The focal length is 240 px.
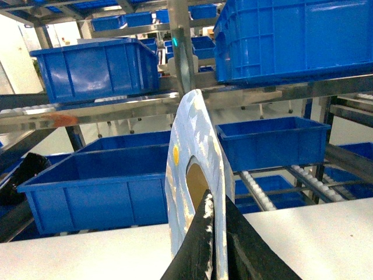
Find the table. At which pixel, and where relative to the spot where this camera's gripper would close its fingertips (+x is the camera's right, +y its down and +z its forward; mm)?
(309, 233), offset (276, 199, 467)

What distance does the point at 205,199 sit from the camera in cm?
8.5

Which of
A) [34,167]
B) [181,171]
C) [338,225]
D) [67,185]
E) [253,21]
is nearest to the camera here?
[181,171]

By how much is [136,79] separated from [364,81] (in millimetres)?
632

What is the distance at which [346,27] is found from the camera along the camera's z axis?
474 mm

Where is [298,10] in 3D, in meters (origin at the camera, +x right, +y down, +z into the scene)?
(0.210, -0.265, 0.462)

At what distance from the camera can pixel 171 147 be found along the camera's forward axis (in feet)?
0.521

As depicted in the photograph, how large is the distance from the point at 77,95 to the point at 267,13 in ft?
2.102

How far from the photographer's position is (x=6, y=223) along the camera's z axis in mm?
792

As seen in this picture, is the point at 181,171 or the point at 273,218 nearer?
the point at 181,171

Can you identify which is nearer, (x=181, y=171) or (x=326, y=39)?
(x=181, y=171)

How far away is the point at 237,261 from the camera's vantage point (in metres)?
0.070

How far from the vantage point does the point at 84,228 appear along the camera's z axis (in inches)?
28.16

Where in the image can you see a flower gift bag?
[195,146]

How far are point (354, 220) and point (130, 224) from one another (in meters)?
0.616

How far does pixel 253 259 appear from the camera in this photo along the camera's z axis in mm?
63

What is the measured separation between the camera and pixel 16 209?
2.780 feet

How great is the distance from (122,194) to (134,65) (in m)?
0.416

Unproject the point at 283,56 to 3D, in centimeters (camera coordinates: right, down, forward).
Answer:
(18.6, -18.1, 48.2)
